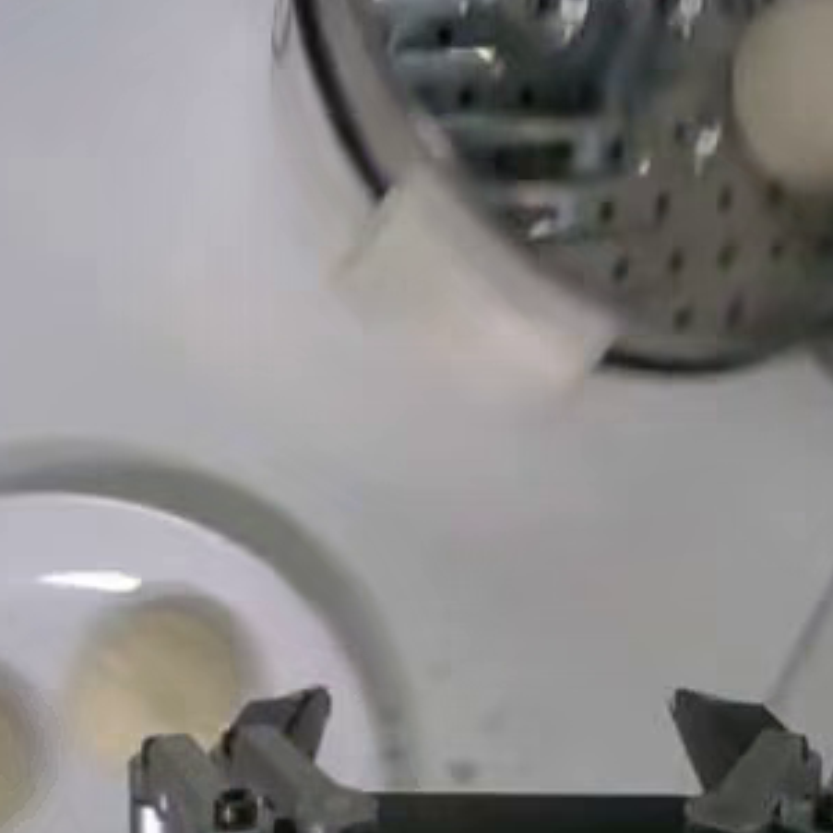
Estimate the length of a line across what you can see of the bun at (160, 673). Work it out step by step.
Real size ≈ 8.0 cm
Endpoints: (66, 703), (246, 647)
Apparent size = √((246 − 66)² + (703 − 647)²) = 189 px
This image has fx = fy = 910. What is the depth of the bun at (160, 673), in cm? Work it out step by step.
Distance = focal length × real size / apparent size = 910 × 8.0 / 189 = 38.5 cm
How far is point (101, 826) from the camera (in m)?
0.396
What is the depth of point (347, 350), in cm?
43.5
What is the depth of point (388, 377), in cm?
44.0
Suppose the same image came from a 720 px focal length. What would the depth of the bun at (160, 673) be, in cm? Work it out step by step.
Distance = focal length × real size / apparent size = 720 × 8.0 / 189 = 30.5 cm
